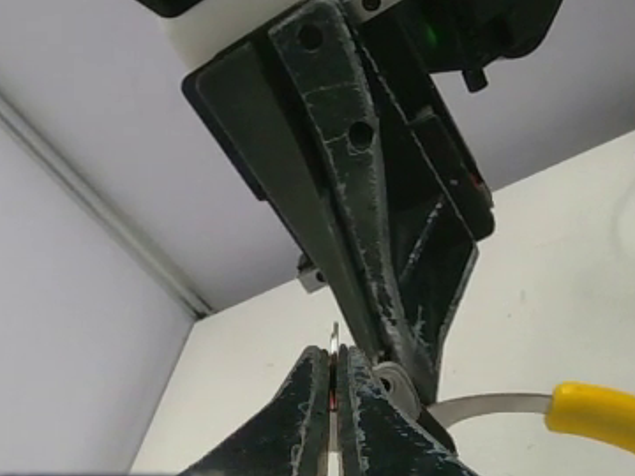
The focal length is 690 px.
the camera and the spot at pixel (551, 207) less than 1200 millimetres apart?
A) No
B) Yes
B
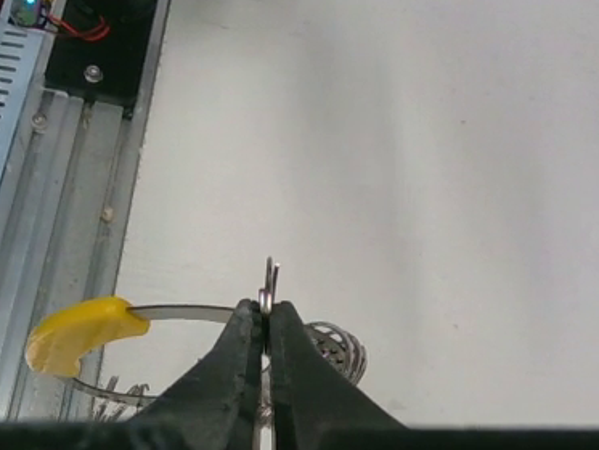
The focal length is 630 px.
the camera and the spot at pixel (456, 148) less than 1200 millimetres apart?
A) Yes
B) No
A
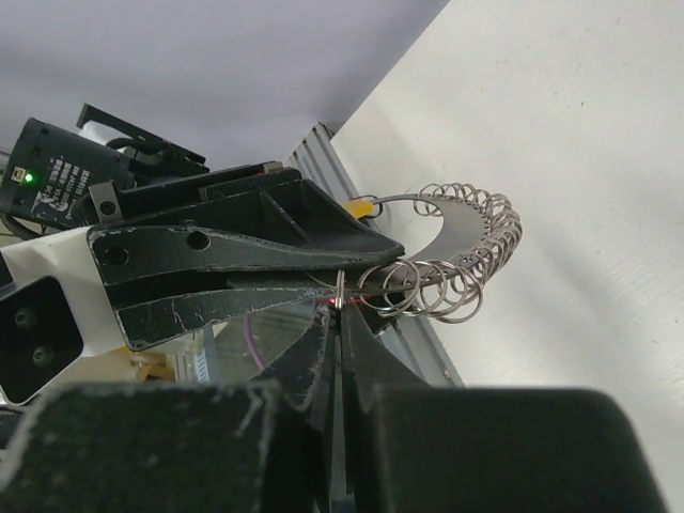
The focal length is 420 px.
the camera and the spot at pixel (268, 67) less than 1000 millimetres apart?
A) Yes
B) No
A
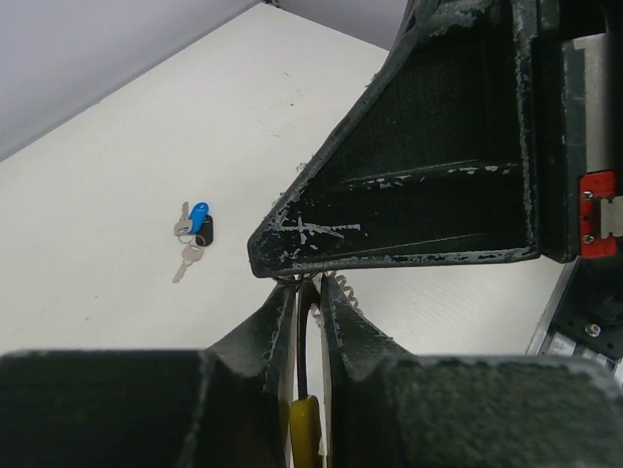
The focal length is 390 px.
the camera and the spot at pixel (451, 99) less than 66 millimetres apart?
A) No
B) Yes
A
